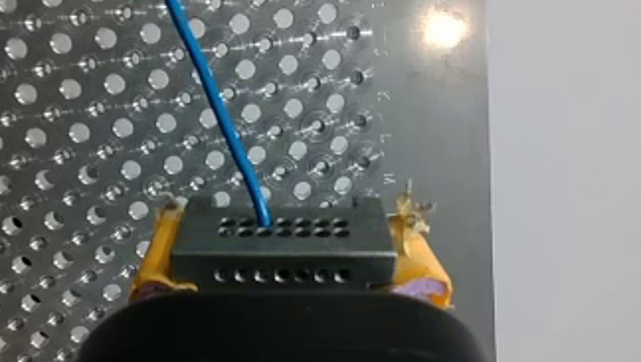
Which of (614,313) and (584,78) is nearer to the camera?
(584,78)

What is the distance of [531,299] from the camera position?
0.330m

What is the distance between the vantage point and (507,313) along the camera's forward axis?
329 mm

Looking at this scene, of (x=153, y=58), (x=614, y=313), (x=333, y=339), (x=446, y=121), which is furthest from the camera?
(x=614, y=313)

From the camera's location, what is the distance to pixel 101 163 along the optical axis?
0.270 metres

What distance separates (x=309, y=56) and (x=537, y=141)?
0.125 meters

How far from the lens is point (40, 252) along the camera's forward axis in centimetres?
27.6

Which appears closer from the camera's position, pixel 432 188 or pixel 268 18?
pixel 268 18

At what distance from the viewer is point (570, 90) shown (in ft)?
1.000

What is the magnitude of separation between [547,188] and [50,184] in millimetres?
247

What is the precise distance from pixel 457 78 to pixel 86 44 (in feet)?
0.556

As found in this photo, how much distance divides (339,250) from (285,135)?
6.60 inches

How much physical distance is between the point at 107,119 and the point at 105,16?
1.77 inches

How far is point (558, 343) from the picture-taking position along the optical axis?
339mm

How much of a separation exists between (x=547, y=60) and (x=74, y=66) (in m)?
0.223

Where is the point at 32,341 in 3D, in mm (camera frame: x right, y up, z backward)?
(-143, -80, -285)

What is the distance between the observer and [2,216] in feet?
0.885

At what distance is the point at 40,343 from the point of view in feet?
0.937

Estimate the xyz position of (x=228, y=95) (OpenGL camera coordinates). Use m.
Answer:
(-0.042, 0.039, -0.271)

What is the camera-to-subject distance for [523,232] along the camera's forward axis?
1.047 feet

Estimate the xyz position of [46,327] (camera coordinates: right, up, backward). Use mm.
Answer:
(-135, -72, -284)

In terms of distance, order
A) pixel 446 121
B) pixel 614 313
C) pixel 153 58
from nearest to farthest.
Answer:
pixel 153 58 → pixel 446 121 → pixel 614 313

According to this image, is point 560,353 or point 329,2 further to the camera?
point 560,353
